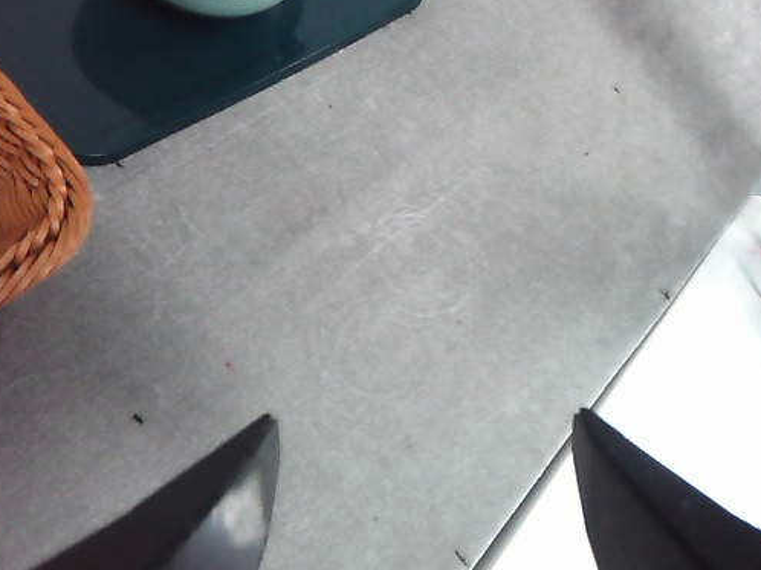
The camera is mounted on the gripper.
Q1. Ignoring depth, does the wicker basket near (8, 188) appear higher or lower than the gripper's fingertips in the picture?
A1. Higher.

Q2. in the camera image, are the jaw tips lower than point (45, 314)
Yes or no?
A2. Yes.

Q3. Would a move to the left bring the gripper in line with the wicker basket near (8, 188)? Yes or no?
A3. Yes.

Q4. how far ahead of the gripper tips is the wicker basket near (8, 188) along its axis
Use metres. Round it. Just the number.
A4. 0.16

